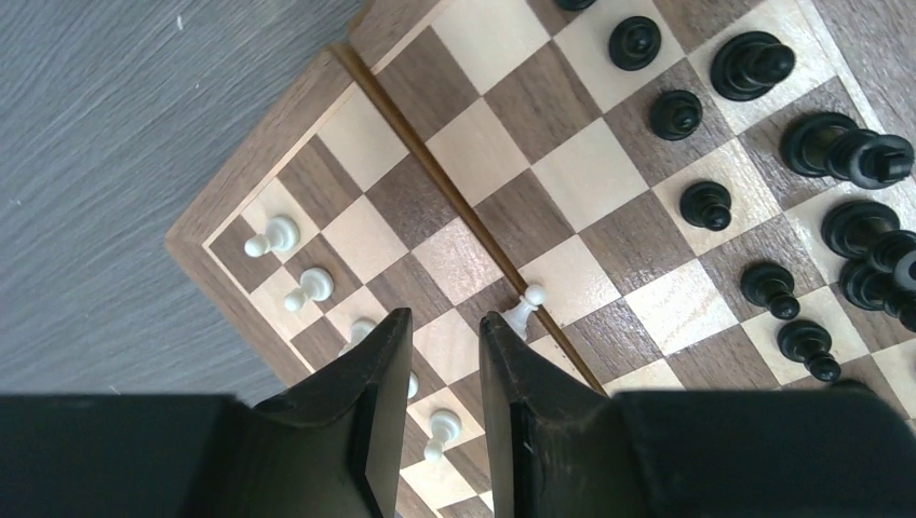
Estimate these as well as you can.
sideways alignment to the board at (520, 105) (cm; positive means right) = 2.7
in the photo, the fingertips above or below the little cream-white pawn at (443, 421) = above
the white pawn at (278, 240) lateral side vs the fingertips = left
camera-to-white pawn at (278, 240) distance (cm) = 20.5
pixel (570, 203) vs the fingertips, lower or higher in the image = higher
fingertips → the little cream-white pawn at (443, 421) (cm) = 9.1
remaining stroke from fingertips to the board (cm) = 6.7
